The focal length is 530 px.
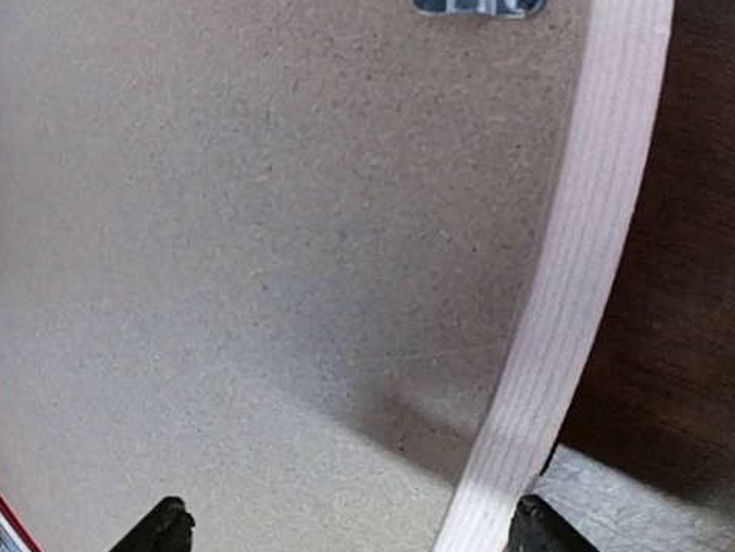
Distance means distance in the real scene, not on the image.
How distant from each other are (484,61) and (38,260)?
20.3 centimetres

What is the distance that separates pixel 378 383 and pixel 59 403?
0.18m

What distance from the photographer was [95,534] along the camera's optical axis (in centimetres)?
22.1

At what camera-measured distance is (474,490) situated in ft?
0.37

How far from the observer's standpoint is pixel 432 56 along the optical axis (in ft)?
0.34

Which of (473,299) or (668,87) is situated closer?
(668,87)

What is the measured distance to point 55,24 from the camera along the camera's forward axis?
172mm

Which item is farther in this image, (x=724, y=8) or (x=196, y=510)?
(x=196, y=510)

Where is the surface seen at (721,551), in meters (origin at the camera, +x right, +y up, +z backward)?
(0.082, -0.064, -0.091)

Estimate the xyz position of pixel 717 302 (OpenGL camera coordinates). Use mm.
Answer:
(68, -6, -87)

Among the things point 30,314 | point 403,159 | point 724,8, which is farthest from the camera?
point 30,314

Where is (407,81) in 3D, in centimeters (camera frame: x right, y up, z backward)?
(0.9, 4.1, -10.8)

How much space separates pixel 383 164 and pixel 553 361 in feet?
0.18

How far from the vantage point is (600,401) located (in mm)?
102

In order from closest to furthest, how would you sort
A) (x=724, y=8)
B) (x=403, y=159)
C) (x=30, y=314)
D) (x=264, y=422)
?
(x=724, y=8) < (x=403, y=159) < (x=264, y=422) < (x=30, y=314)

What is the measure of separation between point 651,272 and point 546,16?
0.178 feet

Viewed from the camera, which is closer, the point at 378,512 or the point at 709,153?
the point at 709,153

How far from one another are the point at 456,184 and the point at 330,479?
86mm

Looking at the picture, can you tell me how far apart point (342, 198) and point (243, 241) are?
33mm

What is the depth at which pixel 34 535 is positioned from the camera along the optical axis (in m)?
0.28

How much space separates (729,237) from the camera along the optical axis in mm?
84

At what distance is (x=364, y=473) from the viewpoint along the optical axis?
0.430ft

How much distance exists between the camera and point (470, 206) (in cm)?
10.6
